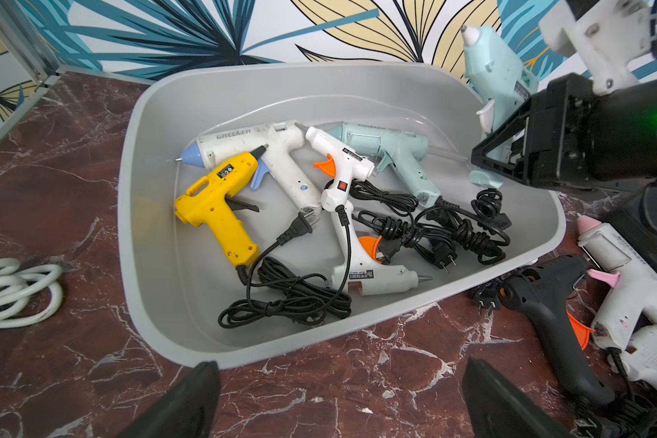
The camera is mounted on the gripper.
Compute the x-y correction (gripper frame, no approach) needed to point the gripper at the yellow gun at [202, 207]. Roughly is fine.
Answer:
16 cm to the left, 3 cm down.
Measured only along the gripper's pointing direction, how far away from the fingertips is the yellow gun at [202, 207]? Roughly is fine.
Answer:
About 21 cm.
